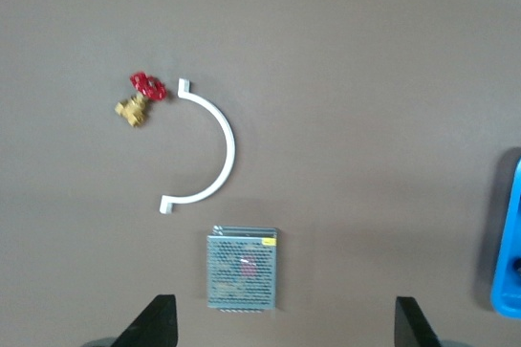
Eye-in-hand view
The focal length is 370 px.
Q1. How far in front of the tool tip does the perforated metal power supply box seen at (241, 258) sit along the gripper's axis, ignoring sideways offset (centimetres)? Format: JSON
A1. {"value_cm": 37.1}

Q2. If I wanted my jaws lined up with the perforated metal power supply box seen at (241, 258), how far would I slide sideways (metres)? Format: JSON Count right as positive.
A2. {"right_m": -0.089}

